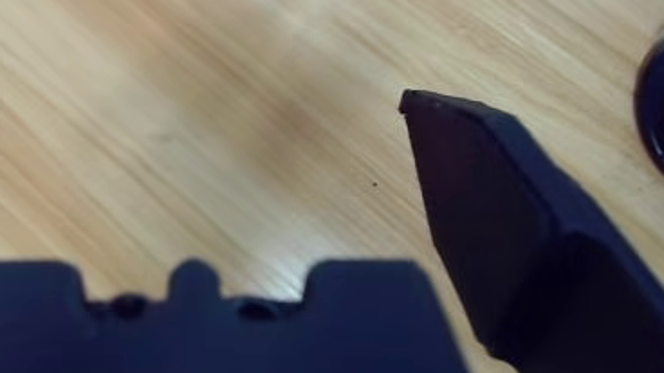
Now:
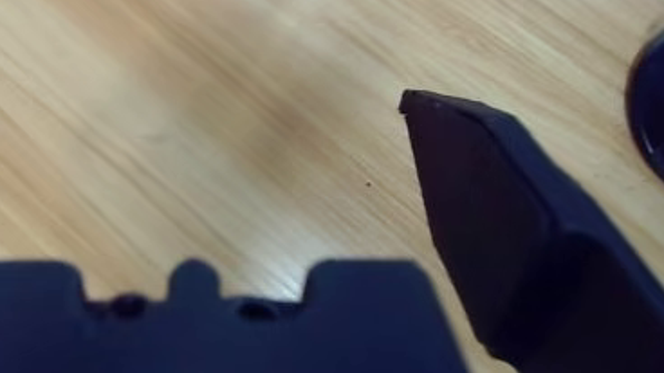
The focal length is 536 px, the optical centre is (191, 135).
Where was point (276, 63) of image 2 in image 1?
[283, 63]
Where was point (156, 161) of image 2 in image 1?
[162, 160]
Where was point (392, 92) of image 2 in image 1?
[396, 92]
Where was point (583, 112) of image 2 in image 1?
[592, 113]
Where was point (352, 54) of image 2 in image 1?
[359, 54]
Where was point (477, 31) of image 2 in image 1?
[485, 31]
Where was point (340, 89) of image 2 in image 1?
[346, 88]
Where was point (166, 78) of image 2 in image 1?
[173, 77]
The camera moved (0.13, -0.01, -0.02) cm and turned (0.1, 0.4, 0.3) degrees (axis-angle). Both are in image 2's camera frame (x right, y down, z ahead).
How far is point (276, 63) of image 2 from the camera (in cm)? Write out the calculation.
Match in image 1: (283, 63)
Lens distortion: small
Without the rotation = (283, 63) rotated by (-0.1, -0.4, -0.3) degrees = (279, 64)
Shift in x = 279 - 276 = 3 px, too small to triangulate
Depth by eye ~ 31.8 cm
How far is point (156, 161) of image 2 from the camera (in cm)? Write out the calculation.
Match in image 1: (162, 160)
Lens distortion: small
Without the rotation = (162, 160) rotated by (-0.1, -0.4, -0.3) degrees = (158, 161)
Shift in x = 158 - 156 = 2 px, too small to triangulate
Depth by eye ~ 31.4 cm
